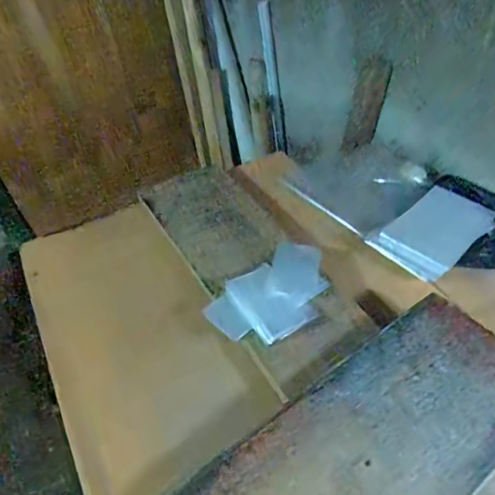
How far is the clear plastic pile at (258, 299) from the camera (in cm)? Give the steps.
Opposite edges: (214, 325), (320, 252)
Physical size ≈ 18.1 cm
Size in pixels = √((320 − 214)² + (325 − 252)²) = 129 px
Focal length ≈ 460 px
Distance = focal length × physical size / size in pixels = 460 × 18.1 / 129 = 64.5 cm
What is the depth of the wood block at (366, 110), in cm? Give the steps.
Opposite edges: (376, 54), (349, 153)
Physical size ≈ 20.8 cm
Size in pixels = √((376 − 349)² + (153 − 54)²) = 103 px
Distance = focal length × physical size / size in pixels = 460 × 20.8 / 103 = 92.9 cm
